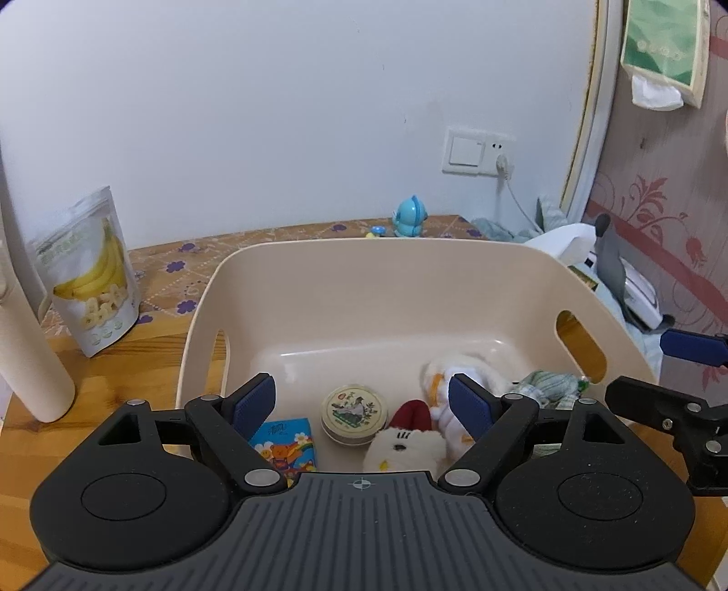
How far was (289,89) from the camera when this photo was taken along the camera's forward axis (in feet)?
1.381

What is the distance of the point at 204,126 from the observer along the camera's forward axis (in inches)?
16.09

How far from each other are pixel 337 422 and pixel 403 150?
0.468 m

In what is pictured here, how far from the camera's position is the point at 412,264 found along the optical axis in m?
0.294

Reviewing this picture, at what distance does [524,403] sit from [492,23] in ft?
2.135

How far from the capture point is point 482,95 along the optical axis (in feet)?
1.701

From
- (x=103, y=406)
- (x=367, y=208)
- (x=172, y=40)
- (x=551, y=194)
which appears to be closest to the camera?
(x=103, y=406)

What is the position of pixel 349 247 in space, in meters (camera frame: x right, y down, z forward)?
(-0.011, -0.042, 0.275)

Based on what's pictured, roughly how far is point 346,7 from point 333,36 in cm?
5.5

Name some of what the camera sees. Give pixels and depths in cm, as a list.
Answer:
- blue cartoon-bear packet [286, 443]: 22.7 cm
- round cream tin [353, 409]: 25.6 cm

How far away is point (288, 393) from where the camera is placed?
288 mm

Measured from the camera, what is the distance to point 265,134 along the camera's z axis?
1.484 feet

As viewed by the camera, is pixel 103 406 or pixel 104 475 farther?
pixel 103 406

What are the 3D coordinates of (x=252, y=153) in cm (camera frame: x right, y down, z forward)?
(-16.5, -21.9, 46.2)

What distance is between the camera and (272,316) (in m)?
0.294

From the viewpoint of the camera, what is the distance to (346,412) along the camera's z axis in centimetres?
25.3

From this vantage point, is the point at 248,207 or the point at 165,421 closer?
the point at 165,421

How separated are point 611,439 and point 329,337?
0.275 m
